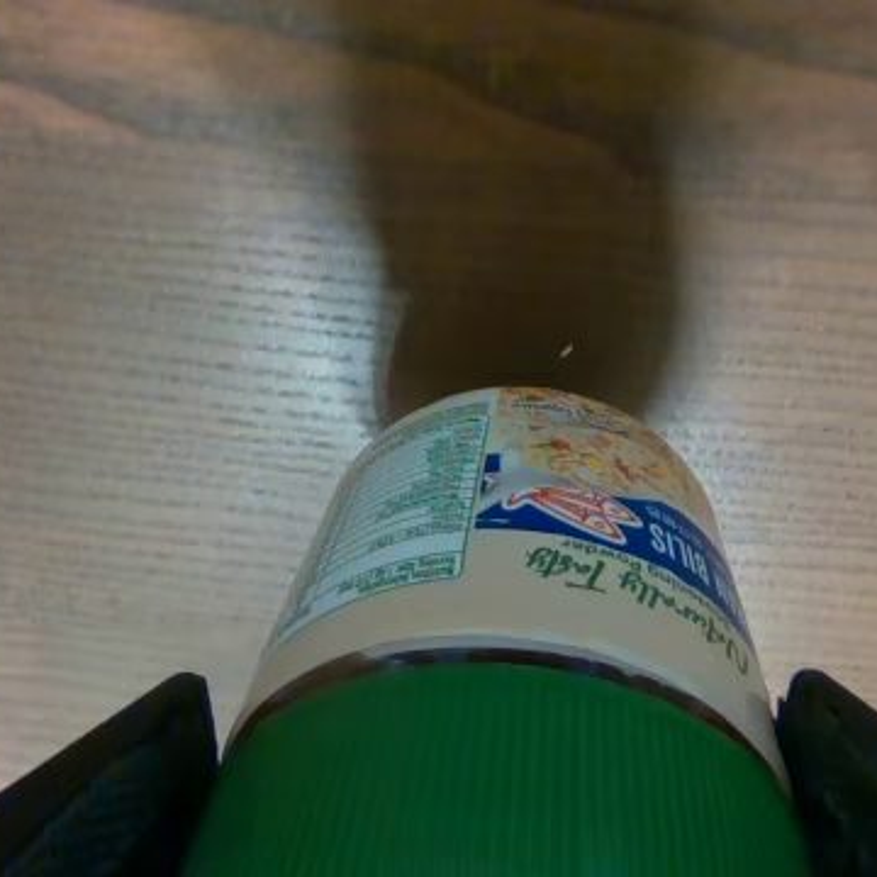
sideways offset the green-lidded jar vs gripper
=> right by 0.003 m
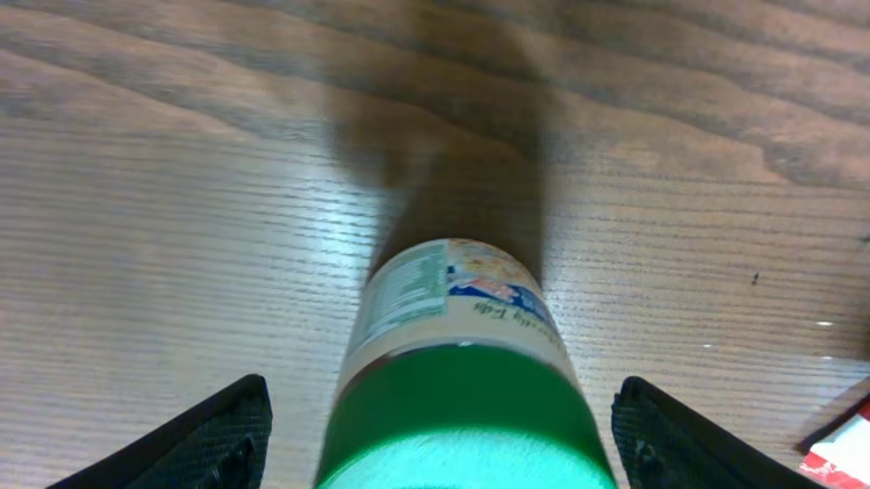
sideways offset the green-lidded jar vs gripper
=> right by 0.005 m
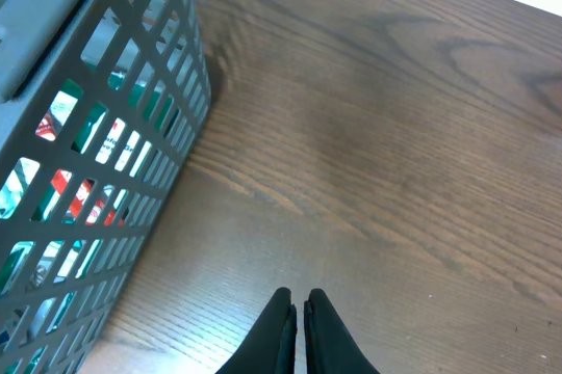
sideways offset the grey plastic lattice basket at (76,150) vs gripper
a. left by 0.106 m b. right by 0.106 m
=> a.
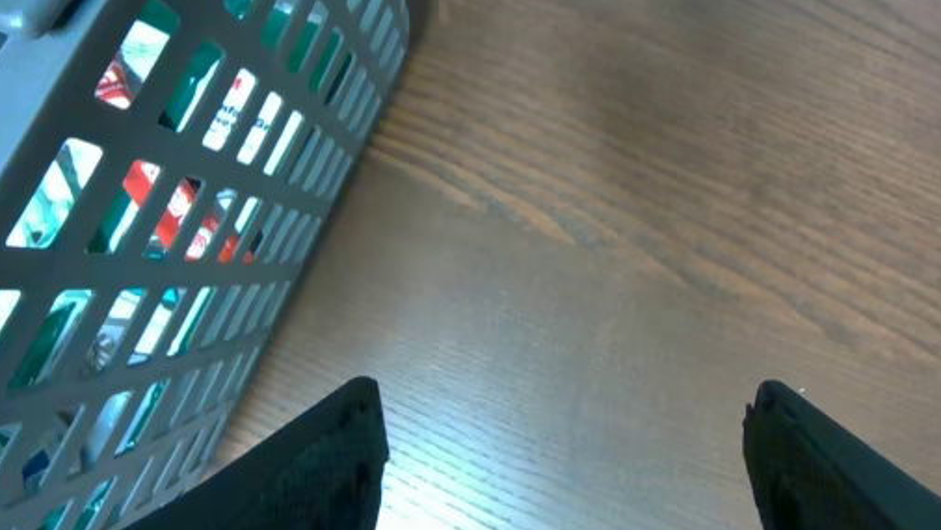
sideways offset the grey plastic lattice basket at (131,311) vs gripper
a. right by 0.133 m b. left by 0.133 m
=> b.
